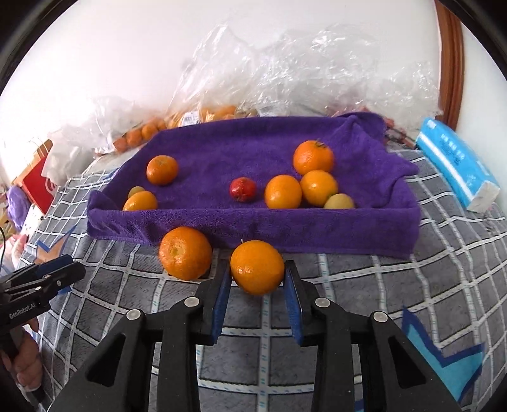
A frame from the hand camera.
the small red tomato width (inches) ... 1
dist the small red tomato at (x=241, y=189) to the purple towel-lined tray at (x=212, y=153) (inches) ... 5
